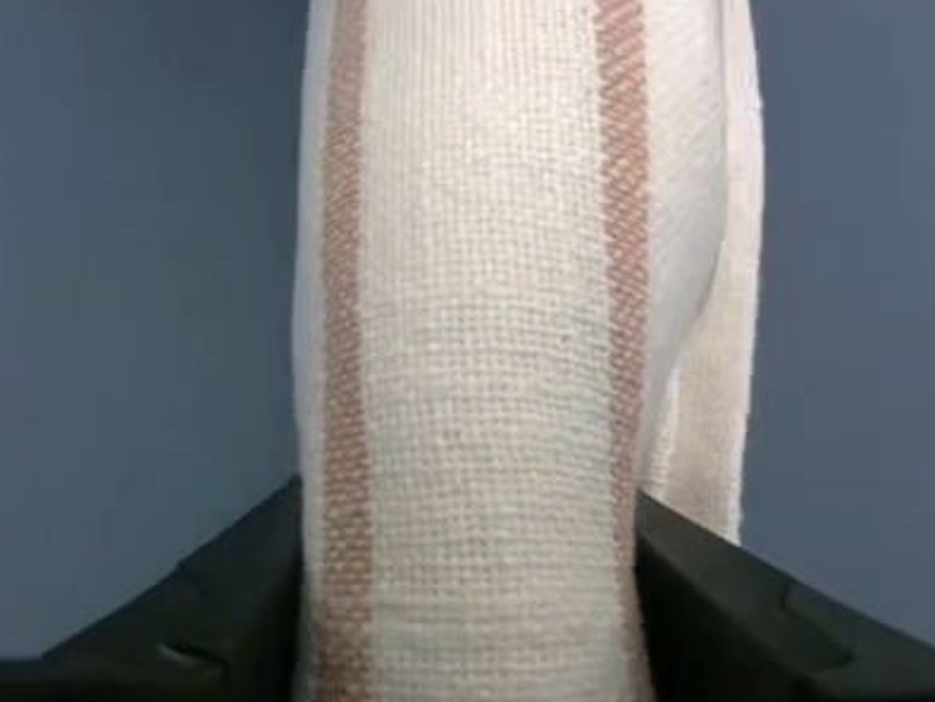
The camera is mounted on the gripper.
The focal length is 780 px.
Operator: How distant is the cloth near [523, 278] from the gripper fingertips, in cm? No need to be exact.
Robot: Estimated at 4 centimeters.
